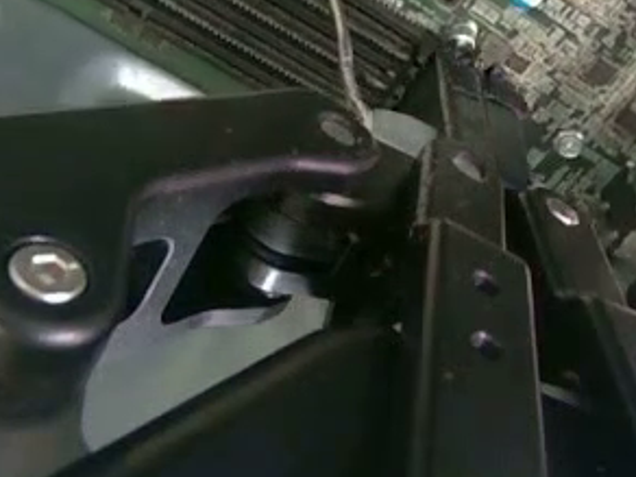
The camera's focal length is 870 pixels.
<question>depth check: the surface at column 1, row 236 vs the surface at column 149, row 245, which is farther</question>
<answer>surface at column 149, row 245</answer>
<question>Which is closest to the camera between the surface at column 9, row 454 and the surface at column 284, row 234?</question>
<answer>surface at column 9, row 454</answer>
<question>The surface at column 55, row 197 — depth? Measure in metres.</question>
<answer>0.080</answer>
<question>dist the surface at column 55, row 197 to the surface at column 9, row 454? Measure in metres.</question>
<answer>0.022</answer>
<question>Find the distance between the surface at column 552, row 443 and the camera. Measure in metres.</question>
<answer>0.085</answer>
